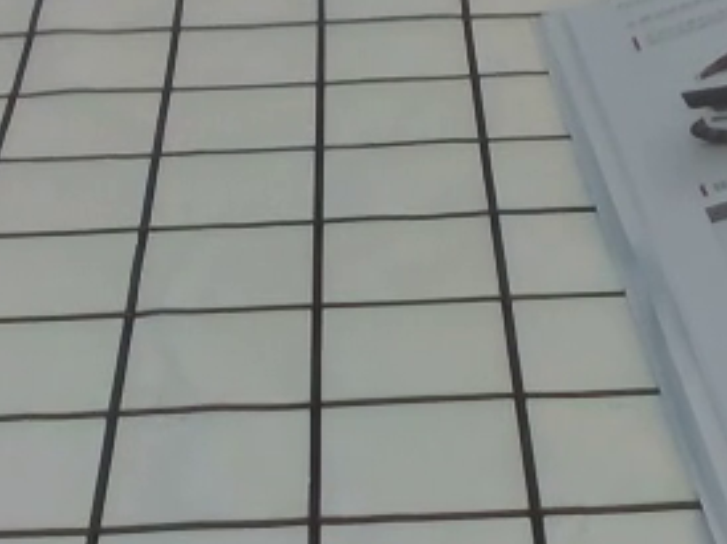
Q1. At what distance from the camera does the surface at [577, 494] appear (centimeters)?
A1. 35.6

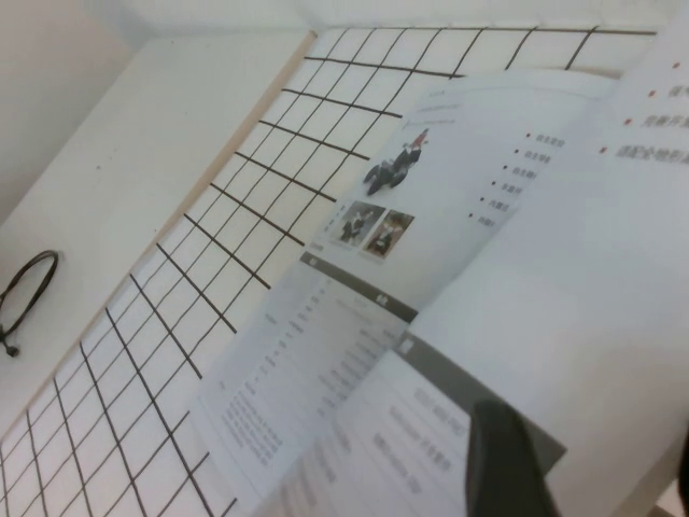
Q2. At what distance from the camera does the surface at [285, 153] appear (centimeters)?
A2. 59.2

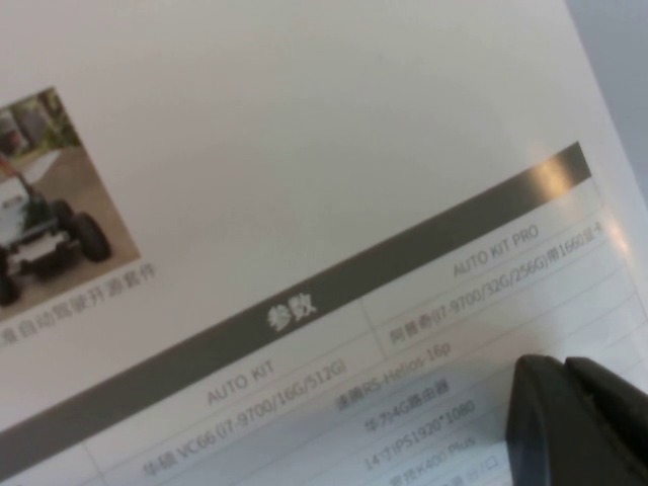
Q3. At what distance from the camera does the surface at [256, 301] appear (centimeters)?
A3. 10.8

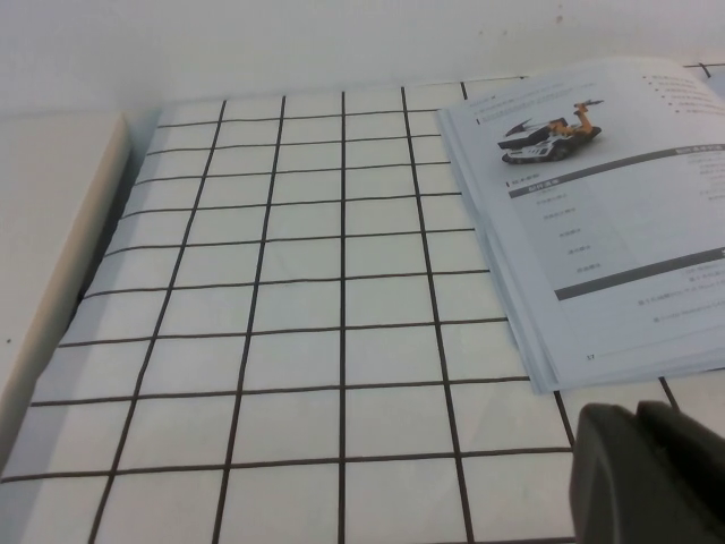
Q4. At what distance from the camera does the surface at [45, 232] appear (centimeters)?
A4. 45.2

